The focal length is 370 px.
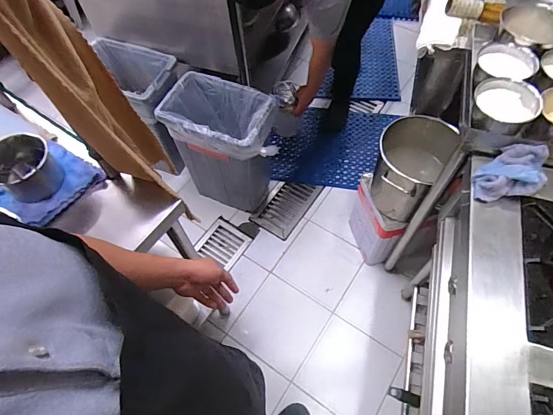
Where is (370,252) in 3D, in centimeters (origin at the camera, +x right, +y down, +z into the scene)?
(40.4, 19.5, 158.0)

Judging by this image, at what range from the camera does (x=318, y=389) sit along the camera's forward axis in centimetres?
132.9

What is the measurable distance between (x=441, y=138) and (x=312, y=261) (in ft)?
2.39

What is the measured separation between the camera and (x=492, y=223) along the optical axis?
0.74 metres

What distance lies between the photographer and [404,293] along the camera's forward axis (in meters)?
1.48

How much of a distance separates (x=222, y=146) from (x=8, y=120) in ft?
1.97

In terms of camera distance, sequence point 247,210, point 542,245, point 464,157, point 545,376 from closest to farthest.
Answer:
1. point 545,376
2. point 542,245
3. point 464,157
4. point 247,210

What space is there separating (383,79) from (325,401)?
1721 mm

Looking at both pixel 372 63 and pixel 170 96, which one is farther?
pixel 372 63

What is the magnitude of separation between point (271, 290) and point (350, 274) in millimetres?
342

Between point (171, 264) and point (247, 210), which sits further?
point (247, 210)

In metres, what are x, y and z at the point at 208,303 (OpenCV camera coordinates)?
(-0.138, 0.195, 0.746)

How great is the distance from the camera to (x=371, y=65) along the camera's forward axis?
2179mm

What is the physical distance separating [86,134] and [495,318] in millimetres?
779

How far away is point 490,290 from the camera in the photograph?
0.68 m

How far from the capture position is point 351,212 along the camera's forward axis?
1674mm

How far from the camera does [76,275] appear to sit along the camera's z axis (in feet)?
0.92

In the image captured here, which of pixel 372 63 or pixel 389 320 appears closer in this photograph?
pixel 389 320

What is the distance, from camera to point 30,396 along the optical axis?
7.35 inches

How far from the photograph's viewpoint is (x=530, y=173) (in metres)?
0.73

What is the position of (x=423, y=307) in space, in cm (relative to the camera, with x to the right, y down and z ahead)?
(52.1, 35.3, 130.0)

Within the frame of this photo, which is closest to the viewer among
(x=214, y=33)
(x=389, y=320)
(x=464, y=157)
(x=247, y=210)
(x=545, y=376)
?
(x=545, y=376)

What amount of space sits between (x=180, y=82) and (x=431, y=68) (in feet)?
2.83
